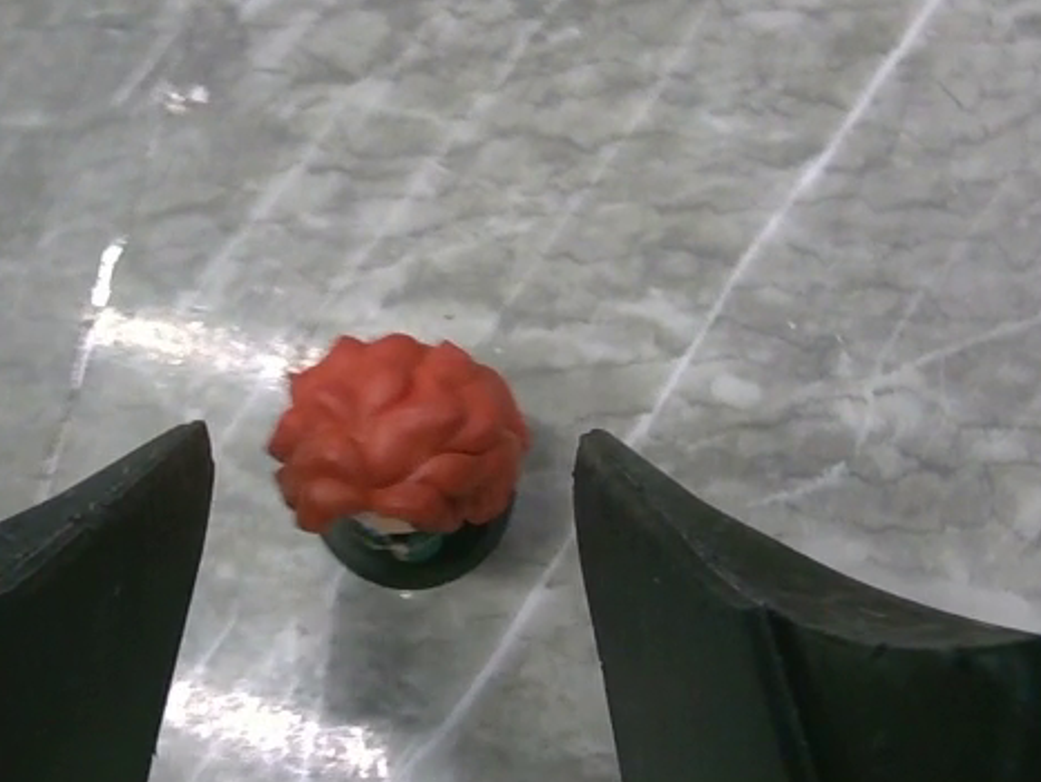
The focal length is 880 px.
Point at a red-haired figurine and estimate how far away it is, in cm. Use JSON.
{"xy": [400, 450], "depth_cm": 14.1}
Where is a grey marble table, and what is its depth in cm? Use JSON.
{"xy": [850, 81], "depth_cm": 20.0}
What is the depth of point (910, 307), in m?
0.187
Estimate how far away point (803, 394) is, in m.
0.186
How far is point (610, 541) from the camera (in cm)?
12.0
